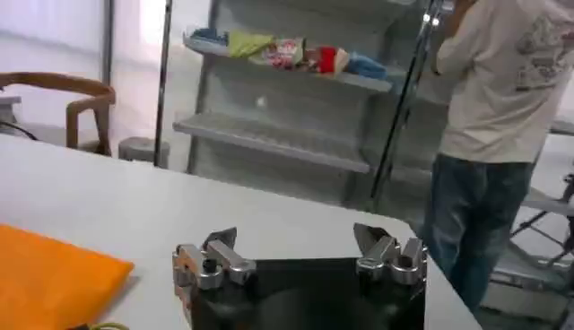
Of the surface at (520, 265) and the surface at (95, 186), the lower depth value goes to the surface at (95, 186).
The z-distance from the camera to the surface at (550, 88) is 94 cm.
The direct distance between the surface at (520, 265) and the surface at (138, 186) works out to 172 cm.
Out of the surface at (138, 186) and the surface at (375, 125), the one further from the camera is the surface at (375, 125).
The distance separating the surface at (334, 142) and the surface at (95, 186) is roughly 128 cm.
